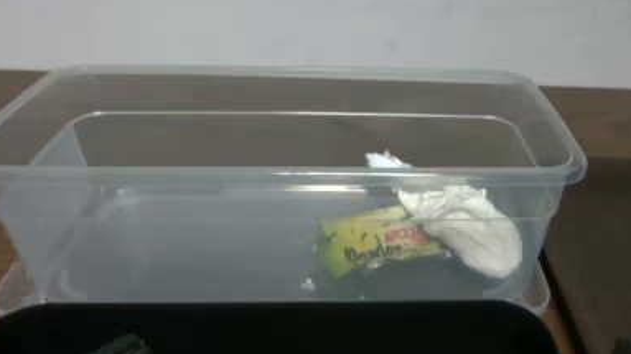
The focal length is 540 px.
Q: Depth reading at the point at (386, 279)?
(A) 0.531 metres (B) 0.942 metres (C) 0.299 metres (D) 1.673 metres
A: C
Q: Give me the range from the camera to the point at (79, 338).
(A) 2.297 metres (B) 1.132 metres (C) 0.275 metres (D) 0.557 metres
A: C
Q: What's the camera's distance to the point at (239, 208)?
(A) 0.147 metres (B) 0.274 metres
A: B
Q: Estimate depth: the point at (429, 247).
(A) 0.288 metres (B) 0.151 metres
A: A
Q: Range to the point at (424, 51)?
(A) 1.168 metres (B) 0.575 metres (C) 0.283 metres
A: B
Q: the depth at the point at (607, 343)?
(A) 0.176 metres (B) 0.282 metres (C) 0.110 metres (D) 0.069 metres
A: B
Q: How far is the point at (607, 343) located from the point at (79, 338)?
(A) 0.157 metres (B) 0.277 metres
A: B
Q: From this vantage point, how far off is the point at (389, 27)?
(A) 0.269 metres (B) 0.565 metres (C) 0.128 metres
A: B
